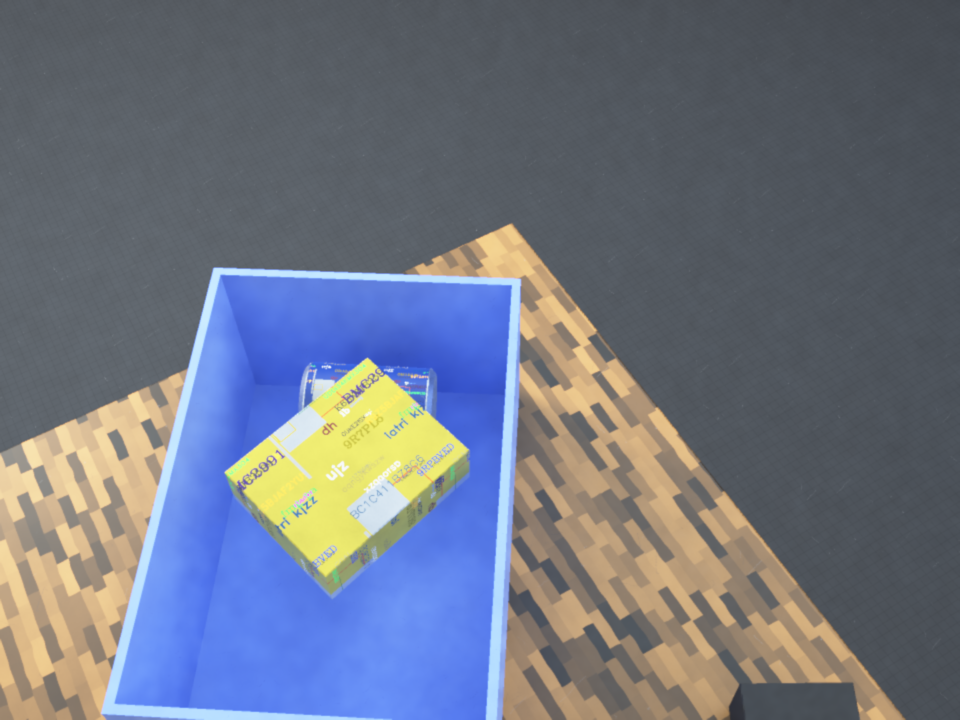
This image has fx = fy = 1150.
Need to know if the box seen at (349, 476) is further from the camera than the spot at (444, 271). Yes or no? no
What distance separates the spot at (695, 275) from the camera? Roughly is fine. It's 2209 mm away.
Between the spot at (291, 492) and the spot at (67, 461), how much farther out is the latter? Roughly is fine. by 217 mm
